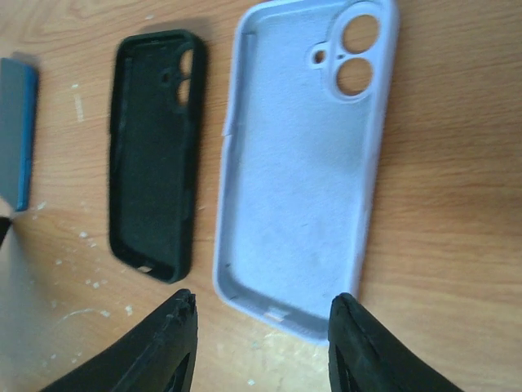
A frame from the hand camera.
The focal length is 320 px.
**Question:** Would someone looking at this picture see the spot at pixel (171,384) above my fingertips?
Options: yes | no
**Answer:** no

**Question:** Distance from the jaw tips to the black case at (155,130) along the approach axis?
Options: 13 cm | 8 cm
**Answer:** 13 cm

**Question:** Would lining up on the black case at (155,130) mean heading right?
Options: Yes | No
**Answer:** No

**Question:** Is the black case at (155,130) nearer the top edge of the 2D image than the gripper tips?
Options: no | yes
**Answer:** yes

